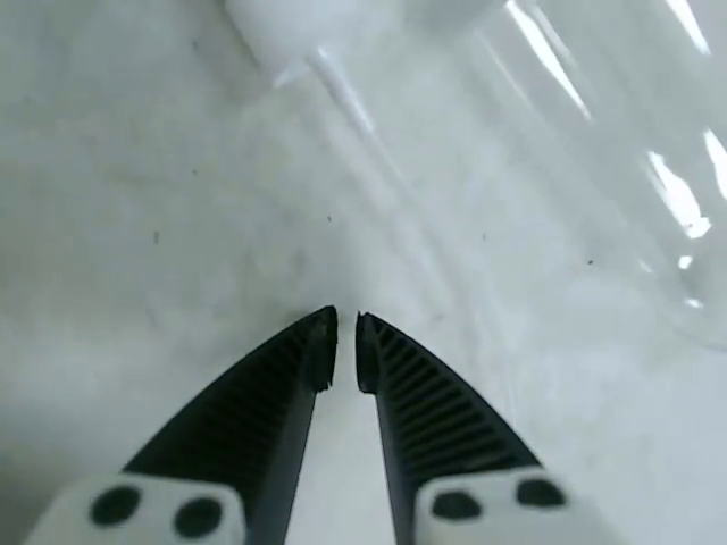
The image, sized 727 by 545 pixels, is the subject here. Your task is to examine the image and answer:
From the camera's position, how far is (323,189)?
130 millimetres

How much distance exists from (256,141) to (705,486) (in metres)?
0.201

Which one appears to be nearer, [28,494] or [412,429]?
[412,429]

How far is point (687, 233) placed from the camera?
157 mm

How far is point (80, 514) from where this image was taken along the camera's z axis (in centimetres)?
6.9

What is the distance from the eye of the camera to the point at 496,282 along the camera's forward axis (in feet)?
0.499

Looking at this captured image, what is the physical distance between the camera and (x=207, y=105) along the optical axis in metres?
0.122

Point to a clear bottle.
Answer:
(612,149)

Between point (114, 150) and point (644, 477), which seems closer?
point (114, 150)

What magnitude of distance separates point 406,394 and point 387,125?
6.9 centimetres

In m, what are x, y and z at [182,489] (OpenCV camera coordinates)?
(-0.028, 0.031, 0.074)

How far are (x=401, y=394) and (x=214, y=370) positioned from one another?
5.9 centimetres

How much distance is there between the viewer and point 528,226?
0.488 feet

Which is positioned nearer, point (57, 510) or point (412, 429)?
point (57, 510)

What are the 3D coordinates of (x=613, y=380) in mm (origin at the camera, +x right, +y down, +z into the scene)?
(79, 36, 169)

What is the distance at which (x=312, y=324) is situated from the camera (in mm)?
127

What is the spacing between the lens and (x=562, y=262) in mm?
154

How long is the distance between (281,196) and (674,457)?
0.166 meters
